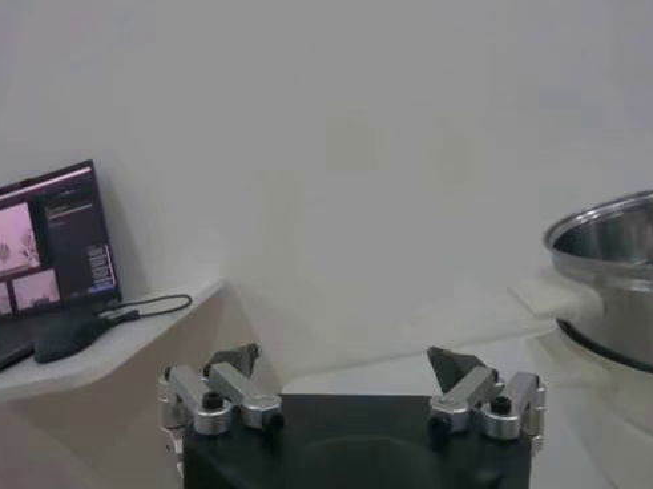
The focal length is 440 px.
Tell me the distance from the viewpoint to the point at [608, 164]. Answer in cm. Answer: 62.8
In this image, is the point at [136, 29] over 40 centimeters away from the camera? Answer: yes
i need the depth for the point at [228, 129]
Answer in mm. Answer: 722
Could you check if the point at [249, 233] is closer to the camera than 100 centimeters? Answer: yes
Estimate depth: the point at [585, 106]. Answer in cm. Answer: 62.5
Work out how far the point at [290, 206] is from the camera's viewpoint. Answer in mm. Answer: 718
